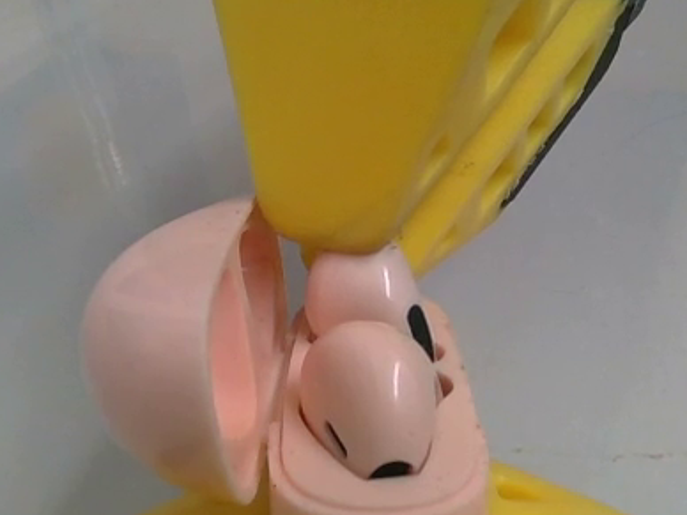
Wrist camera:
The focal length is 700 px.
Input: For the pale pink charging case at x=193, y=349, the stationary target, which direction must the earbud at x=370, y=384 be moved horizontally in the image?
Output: left
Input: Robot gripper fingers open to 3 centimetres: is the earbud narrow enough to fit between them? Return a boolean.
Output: true
